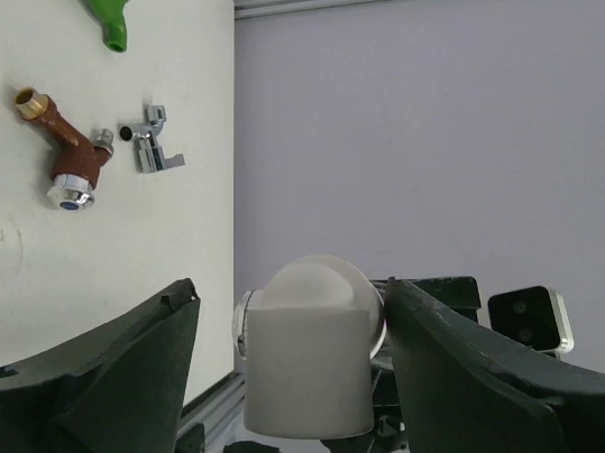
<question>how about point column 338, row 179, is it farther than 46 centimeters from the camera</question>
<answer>yes</answer>
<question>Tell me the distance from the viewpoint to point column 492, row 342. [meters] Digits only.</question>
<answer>0.089</answer>
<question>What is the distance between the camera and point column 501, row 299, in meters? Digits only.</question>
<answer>0.300</answer>
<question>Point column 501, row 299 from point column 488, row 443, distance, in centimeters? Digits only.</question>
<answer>25.4</answer>
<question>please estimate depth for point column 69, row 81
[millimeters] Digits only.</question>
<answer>409</answer>
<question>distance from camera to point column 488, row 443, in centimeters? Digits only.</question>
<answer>6.9</answer>
